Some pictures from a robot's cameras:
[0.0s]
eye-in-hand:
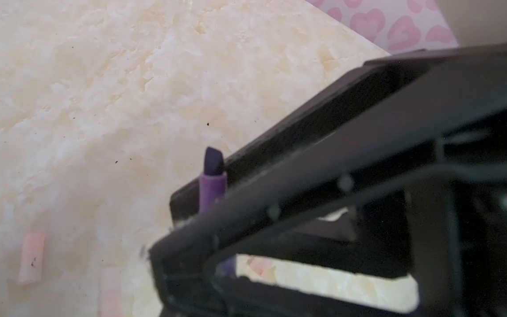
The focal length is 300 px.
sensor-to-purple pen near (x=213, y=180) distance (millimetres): 85
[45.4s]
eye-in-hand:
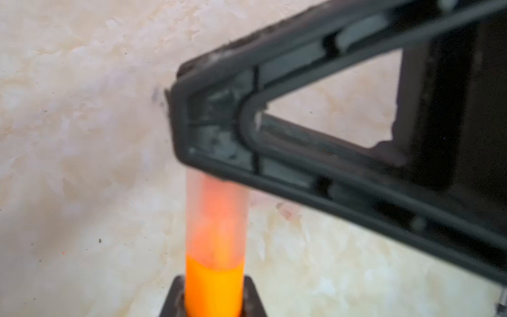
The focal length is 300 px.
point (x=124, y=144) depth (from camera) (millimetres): 274
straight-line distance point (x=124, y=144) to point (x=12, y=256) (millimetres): 118
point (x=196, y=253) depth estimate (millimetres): 71
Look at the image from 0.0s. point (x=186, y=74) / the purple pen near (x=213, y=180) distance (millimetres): 328
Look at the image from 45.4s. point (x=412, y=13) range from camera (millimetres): 50
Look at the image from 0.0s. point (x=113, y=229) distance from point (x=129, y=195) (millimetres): 33
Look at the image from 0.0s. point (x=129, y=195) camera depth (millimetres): 282
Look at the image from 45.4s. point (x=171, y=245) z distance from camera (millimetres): 254
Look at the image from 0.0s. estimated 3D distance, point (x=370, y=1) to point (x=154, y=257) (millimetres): 634
